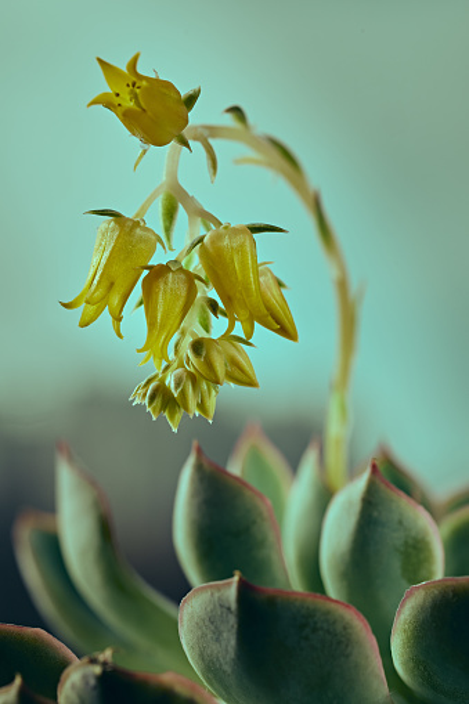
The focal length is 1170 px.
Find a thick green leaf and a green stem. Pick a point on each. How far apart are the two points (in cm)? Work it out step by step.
Thick green leaf: pixel (112, 573), depth ~ 15.4 cm
Green stem: pixel (339, 282), depth ~ 16.1 cm
Difference in the image plane ~ 4.9 cm
Depth difference = 16.1 - 15.4 = 0.7 cm
Straight-line distance = sqrt(difference in the image plane**2 + depth difference**2) = sqrt(4.9**2 + 0.7**2) = 4.9 cm
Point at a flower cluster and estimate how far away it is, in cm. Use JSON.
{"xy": [179, 278], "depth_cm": 11.9}
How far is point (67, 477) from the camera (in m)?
0.16
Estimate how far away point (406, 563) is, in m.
0.13
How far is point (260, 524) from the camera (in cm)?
13.8
